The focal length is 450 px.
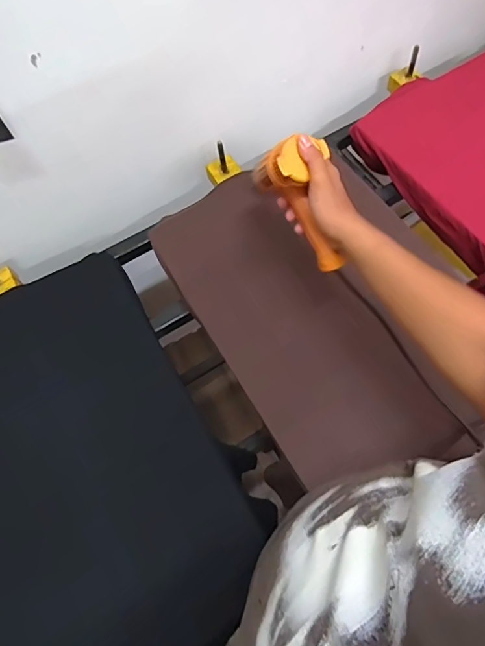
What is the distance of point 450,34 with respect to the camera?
3.215 feet

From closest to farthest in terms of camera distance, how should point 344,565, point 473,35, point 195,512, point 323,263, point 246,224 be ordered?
point 344,565, point 323,263, point 195,512, point 246,224, point 473,35

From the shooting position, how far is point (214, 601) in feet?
2.098

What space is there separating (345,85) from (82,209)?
69.5 centimetres

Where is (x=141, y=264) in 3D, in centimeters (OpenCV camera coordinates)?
(-19.5, -11.7, 86.9)

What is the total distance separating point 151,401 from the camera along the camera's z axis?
0.693m

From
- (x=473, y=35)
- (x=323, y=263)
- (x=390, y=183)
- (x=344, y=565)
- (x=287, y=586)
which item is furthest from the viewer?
(x=473, y=35)

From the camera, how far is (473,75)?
0.823 meters

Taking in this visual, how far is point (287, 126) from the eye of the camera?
1.067m

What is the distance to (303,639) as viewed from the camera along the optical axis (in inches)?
13.05

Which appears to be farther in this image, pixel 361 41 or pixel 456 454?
pixel 361 41

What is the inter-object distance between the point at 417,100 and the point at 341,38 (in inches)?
9.80

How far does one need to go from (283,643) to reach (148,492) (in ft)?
1.212

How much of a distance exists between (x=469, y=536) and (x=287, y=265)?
55.7 cm

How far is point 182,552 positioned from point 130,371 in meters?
0.265

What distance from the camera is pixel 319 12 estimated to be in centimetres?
89.3

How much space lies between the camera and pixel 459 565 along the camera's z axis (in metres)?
0.250

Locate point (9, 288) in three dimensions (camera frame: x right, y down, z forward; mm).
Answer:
(-440, -69, 864)

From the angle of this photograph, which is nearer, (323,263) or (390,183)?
(323,263)

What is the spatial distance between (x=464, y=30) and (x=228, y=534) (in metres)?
1.189

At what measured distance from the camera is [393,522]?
13.95 inches

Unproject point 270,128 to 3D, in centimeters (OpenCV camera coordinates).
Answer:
(7.0, -48.6, 107.1)
